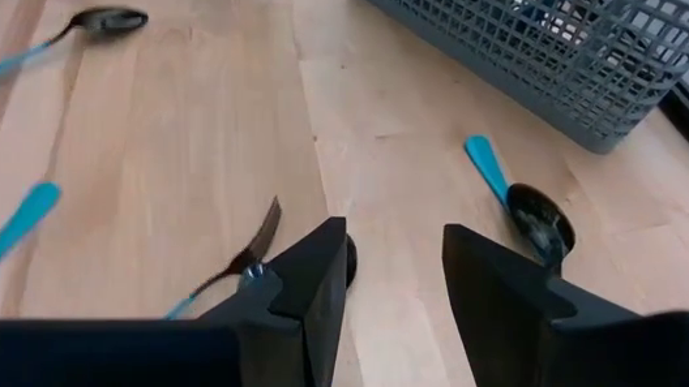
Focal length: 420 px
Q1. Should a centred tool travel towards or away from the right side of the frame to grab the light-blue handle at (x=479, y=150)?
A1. towards

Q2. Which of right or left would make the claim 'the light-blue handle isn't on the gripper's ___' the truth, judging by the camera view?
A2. left

